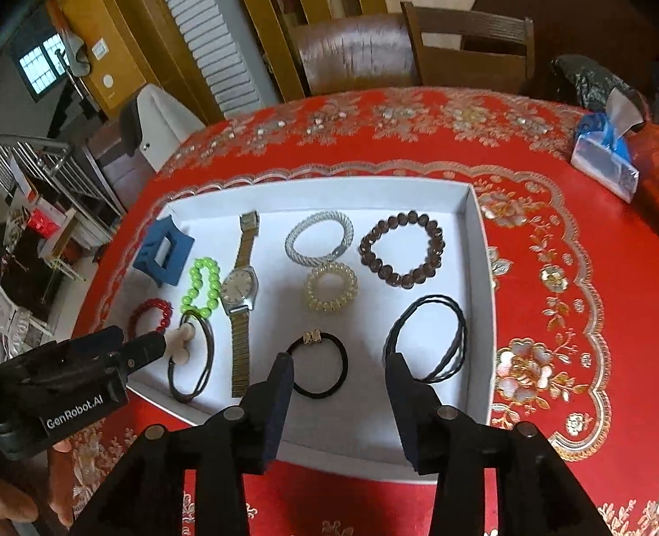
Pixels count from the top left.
Query: Any idea how far the spot at column 436, row 430 is from the white tray at column 481, row 288?
Result: 4.6 in
Query: Any idea how far the spot at column 233, row 130 is from the spot at column 494, row 351?
Result: 20.7 in
Query: Any idea how far the spot at column 362, row 84 is from the spot at column 234, row 138?
Result: 21.6 in
Query: Any idea how far the spot at column 316, row 266 is from the spot at column 278, row 173?
Result: 6.3 in
Query: How far off is the white tray at column 481, row 288 from whoever took this picture?
Result: 6.2 in
Query: Which has the larger depth value, the spot at column 278, row 173 or the spot at column 233, row 130?
Result: the spot at column 233, row 130
Query: In this picture, how far from the camera is the spot at column 362, row 84?
Result: 29.0 in
